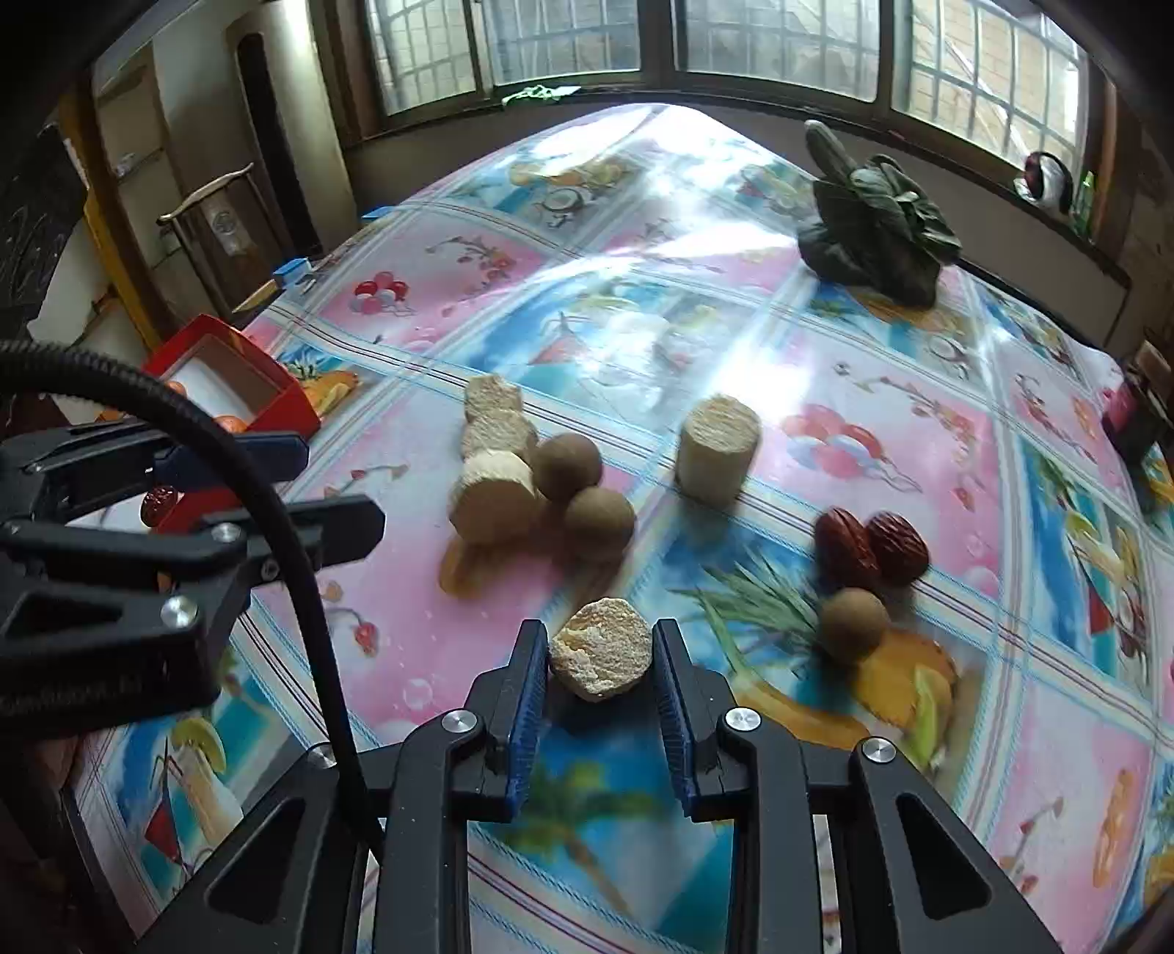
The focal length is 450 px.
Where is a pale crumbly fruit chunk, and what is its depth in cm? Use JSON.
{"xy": [601, 654], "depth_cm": 11.5}
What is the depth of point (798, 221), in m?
0.31
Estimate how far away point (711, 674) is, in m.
0.10
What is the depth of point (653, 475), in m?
0.16
